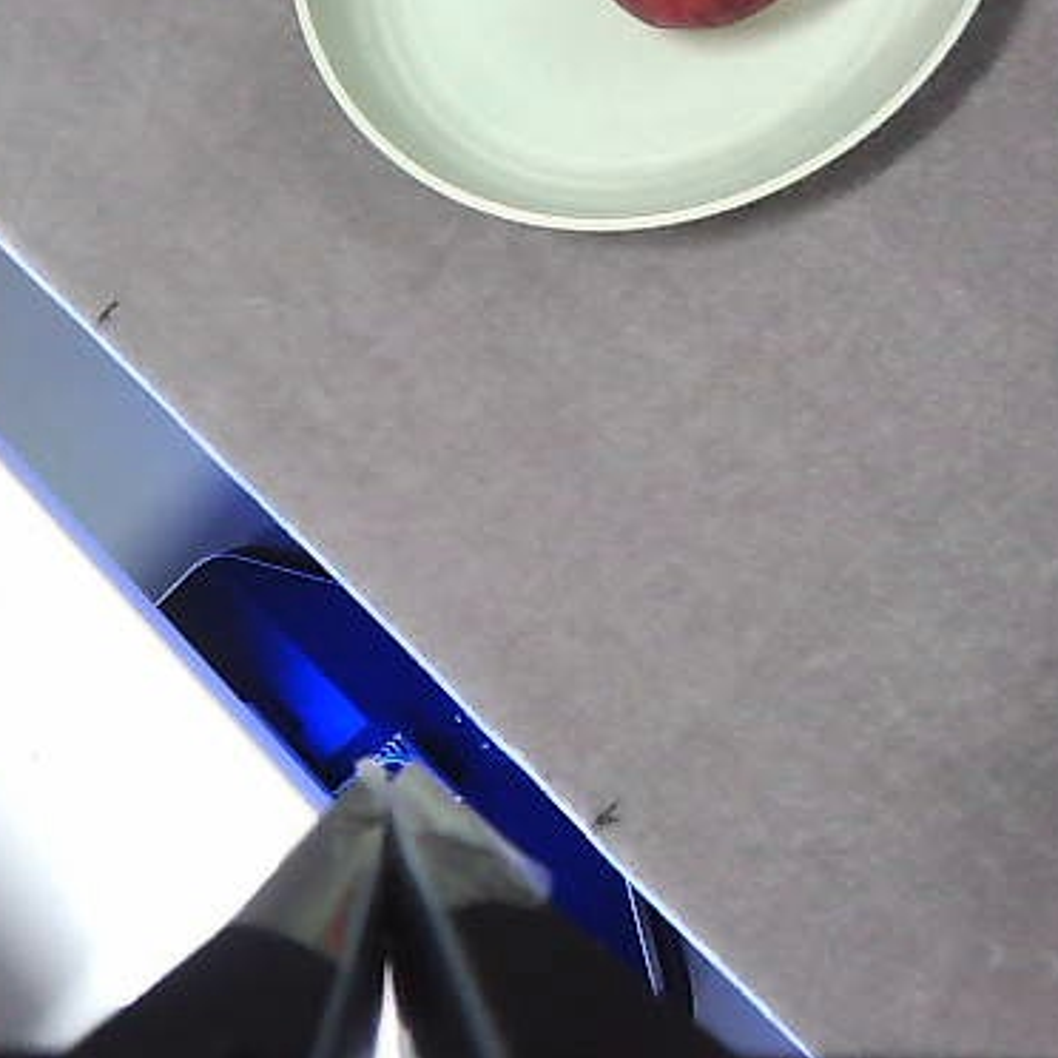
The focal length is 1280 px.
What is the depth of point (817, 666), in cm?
34.8
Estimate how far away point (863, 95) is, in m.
0.35
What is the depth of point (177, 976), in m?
0.09
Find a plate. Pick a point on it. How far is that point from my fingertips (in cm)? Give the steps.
Where the fingertips would meet: at (391, 806), depth ≈ 13.4 cm
Plate: at (467, 38), depth ≈ 39.1 cm
Forward = object depth − fingertip depth = 39.1 − 13.4 = 25.7 cm
Right of the fingertips ≈ 2.3 cm
Down from the fingertips ≈ -18.4 cm
Straight-line distance = √(forward² + right² + down²) = √(25.7² + 2.3² + (-18.4)²) = 31.7 cm
